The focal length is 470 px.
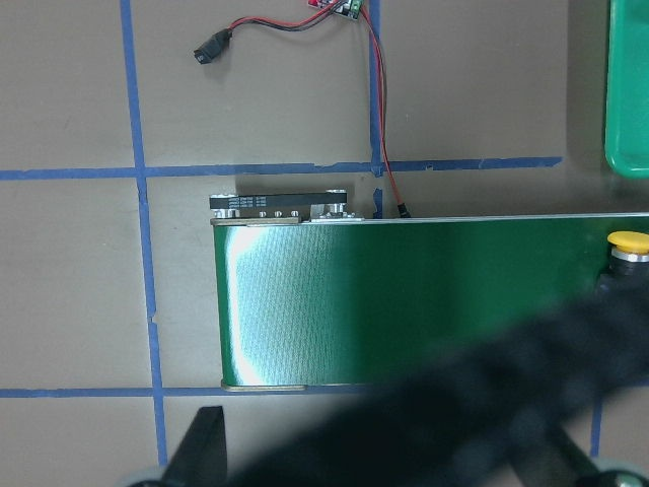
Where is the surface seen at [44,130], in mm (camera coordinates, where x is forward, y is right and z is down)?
(474, -286, -116)

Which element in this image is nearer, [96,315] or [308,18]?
[308,18]

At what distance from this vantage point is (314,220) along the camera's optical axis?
414mm

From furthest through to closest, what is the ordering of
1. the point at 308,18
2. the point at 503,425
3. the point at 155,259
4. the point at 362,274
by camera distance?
the point at 155,259
the point at 308,18
the point at 362,274
the point at 503,425

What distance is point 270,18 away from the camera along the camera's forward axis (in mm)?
454

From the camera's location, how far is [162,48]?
460 mm

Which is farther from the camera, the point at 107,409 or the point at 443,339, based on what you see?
the point at 107,409

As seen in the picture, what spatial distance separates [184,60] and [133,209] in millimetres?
158

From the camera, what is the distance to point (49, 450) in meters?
0.530

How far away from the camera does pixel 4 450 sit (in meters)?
0.530

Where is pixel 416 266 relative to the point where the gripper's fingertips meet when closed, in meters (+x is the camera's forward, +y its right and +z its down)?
(0.258, 0.067, -0.039)

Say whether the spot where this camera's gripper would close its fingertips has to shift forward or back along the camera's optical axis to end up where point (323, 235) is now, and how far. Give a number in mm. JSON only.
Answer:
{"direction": "forward", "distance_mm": 255}

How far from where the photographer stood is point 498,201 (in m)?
0.480

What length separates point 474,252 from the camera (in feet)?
1.364

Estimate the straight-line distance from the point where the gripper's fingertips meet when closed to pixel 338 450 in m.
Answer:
0.016

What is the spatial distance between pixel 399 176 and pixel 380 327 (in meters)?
0.155

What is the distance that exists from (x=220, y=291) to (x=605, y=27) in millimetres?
445

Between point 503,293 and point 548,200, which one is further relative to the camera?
point 548,200

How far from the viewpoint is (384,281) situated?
421 millimetres

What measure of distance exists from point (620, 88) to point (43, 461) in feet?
2.396

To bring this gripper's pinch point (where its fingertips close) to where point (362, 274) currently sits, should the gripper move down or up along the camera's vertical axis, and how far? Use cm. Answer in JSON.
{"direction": "up", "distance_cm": 3.2}

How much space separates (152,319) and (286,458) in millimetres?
387

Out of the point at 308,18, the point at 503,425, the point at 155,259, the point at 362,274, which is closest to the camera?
the point at 503,425

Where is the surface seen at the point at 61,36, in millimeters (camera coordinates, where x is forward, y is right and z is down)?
(459, -261, -205)

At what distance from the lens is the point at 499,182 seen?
18.76 inches

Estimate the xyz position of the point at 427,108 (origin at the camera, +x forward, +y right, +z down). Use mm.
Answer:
(466, 99, -136)

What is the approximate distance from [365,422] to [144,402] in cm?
41.5
